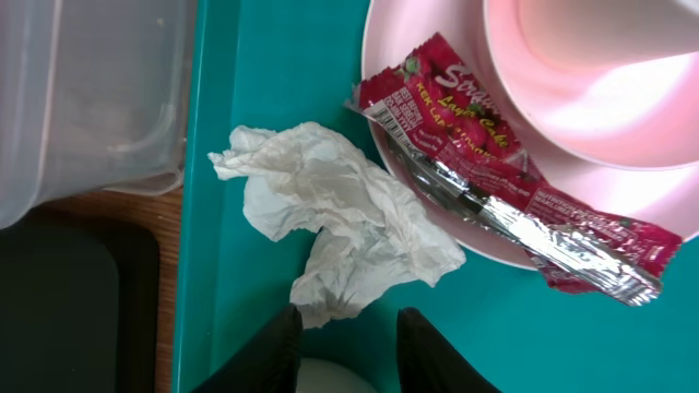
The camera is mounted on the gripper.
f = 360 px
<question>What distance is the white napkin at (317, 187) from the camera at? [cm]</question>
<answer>16.5 cm</answer>
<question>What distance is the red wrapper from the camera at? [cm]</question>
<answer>16.3 cm</answer>
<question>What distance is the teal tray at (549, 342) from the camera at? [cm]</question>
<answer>18.8 cm</answer>
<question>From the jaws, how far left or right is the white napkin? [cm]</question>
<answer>1.5 cm left</answer>
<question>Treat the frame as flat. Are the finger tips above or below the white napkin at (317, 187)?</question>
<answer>below</answer>
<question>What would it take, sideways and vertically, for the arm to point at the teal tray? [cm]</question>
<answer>10.7 cm right; 8.0 cm down</answer>
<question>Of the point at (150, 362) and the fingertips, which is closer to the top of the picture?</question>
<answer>the fingertips</answer>
